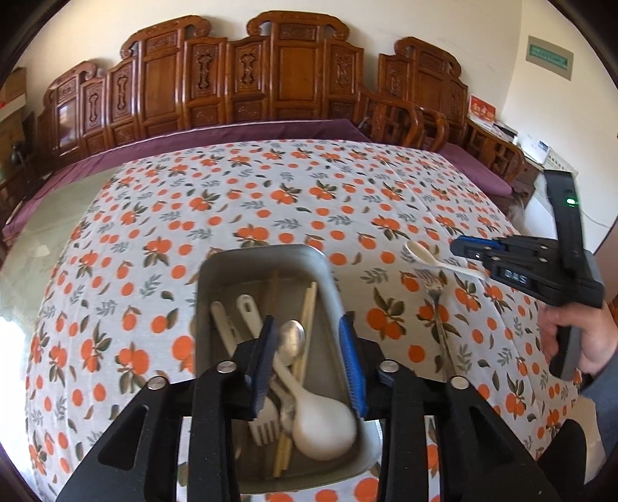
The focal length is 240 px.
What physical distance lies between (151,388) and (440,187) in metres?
0.61

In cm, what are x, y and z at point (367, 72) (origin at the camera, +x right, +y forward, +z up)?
(32.9, 98.3, 106.5)

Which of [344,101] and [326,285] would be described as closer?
[326,285]

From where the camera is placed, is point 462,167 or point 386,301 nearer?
point 386,301

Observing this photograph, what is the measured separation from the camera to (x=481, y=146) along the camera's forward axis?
1.08 meters

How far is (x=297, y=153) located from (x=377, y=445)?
54.3 centimetres

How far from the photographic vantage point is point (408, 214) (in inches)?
15.29

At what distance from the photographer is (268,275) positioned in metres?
0.26

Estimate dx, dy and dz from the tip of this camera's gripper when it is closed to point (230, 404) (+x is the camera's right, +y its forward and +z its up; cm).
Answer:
(-2.6, -6.6, -1.2)

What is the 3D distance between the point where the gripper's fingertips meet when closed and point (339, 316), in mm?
70

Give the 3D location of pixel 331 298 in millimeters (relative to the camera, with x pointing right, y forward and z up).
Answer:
(21, 221, -34)

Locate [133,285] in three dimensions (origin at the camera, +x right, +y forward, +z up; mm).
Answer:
(-224, 242, -29)

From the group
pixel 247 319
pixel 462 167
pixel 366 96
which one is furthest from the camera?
pixel 366 96

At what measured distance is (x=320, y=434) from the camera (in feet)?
0.48

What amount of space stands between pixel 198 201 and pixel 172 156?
0.26 metres

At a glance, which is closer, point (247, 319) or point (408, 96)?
point (247, 319)

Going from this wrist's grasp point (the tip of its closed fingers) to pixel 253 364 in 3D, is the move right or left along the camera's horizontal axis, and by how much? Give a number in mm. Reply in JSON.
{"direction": "left", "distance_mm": 20}

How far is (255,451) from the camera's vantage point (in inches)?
5.92

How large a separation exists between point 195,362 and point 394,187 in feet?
1.50

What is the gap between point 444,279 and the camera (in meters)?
0.29

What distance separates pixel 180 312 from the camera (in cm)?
23.0

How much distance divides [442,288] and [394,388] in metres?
0.27

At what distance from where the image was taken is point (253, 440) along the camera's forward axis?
15.6cm

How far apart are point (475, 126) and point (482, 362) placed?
158.8cm

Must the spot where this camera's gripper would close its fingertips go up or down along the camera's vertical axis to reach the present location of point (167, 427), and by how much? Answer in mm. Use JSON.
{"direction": "down", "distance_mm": 18}

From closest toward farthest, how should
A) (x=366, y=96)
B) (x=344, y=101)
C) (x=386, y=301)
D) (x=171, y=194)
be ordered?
(x=386, y=301)
(x=171, y=194)
(x=366, y=96)
(x=344, y=101)

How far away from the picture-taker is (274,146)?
52.6 centimetres
